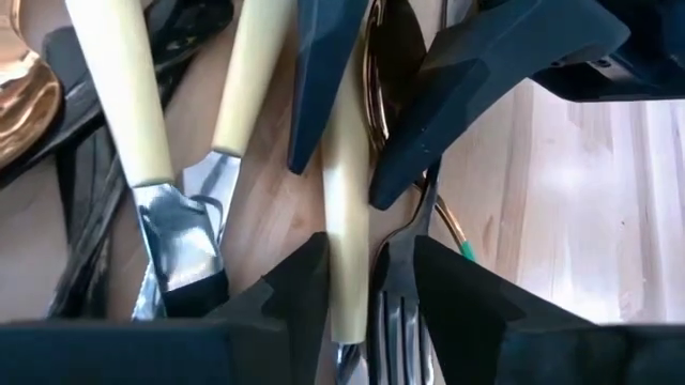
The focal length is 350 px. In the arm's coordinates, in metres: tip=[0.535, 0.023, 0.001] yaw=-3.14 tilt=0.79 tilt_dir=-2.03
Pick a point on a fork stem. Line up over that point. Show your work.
Fork stem: pixel (405, 266)
Going straight down, the gripper lands at: (374, 249)
Gap right in the image: about 0.016 m
Gap up in the image: about -0.003 m
Image right, in the arm's axes = (cos(yaw), sin(yaw)) = (cos(-3.14), sin(-3.14)) = (-1.000, -0.002)
Image up, in the arm's axes = (-sin(yaw), cos(yaw)) = (0.002, -1.000)
Move = gap right * image right + gap up * image up = 0.016 * (-1.000, -0.002) + (-0.003) * (0.002, -1.000) = (-0.016, 0.003) m
New position = tip + move = (0.535, 0.023) + (-0.016, 0.003) = (0.519, 0.026) m
Distance to move = sqrt((-0.016)^2 + 0.003^2) = 0.016 m
Lined up to begin with (within 0.02 m)? 0.016 < 0.02, so yes
